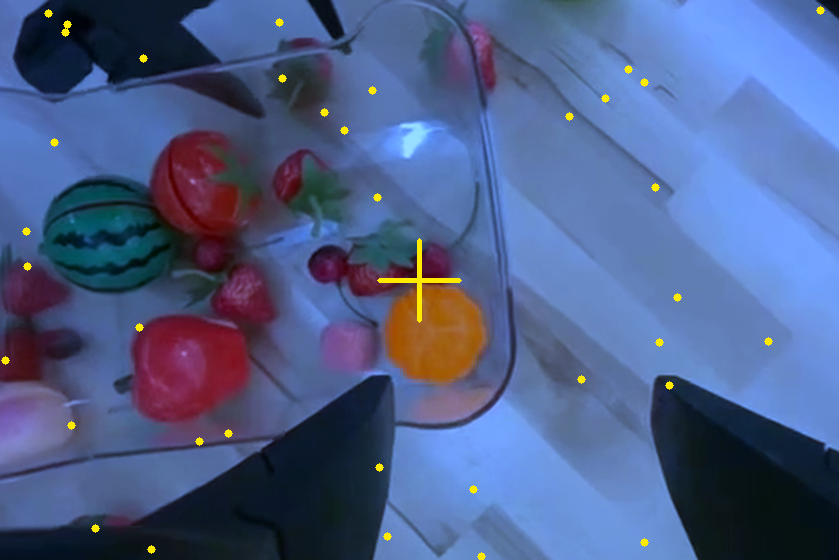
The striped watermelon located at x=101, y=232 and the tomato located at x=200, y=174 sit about 56 mm from each other.
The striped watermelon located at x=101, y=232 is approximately 54 mm in width.
